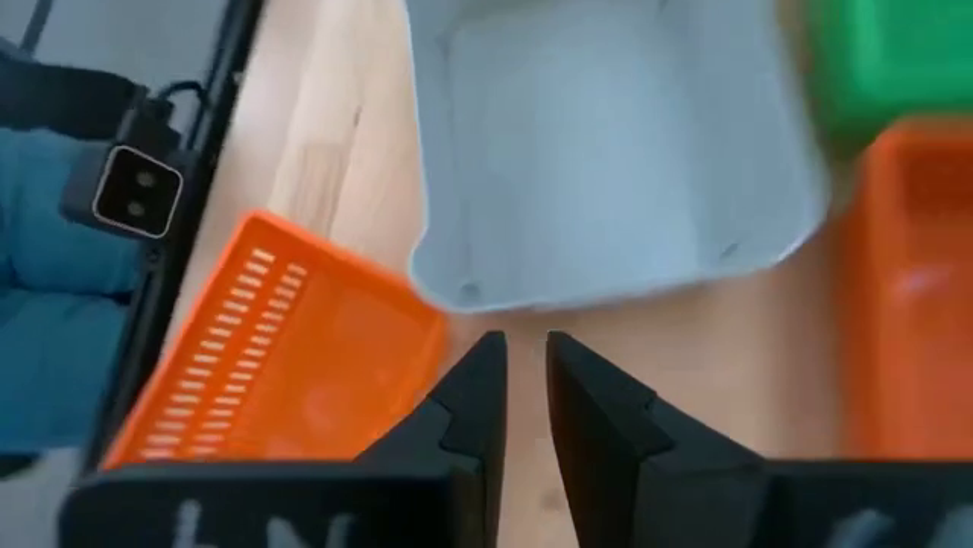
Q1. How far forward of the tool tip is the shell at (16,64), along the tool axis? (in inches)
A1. No shell visible

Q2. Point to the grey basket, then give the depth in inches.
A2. (610,137), 9.7 inches

